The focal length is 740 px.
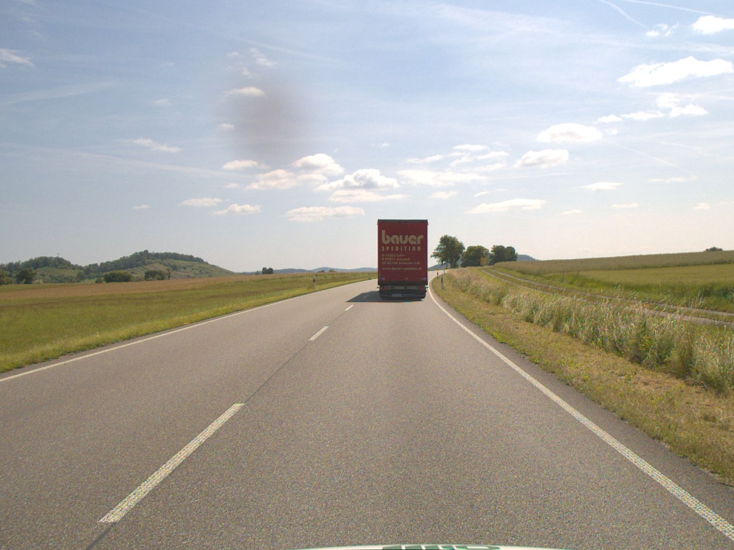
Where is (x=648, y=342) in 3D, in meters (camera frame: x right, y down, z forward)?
(4.94, 1.13, 12.79)

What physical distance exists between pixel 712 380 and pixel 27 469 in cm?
847

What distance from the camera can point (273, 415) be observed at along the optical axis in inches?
310

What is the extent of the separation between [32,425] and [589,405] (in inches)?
234

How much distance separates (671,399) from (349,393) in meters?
3.94

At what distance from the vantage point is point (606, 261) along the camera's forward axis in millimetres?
69595

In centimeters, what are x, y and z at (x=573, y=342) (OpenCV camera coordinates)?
(457, 142, 1622)

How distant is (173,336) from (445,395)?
10378mm

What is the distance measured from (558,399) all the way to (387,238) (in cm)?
2817

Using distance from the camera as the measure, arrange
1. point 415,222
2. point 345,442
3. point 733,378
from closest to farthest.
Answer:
point 345,442 → point 733,378 → point 415,222

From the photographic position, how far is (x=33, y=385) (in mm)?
10291

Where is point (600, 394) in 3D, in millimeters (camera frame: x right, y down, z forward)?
(2918, 1427, 9158)

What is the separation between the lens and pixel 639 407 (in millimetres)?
7982

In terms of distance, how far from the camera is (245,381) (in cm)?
1024

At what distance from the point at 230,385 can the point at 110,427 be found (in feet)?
8.63

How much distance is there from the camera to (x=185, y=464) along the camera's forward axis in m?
5.92

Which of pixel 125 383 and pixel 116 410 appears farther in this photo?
pixel 125 383

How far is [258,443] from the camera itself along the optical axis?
258 inches

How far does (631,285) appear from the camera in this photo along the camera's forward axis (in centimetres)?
3963

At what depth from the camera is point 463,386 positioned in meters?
9.90

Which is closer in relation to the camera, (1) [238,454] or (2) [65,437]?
(1) [238,454]

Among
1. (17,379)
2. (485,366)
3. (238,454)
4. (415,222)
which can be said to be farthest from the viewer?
(415,222)

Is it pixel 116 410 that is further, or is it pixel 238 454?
pixel 116 410
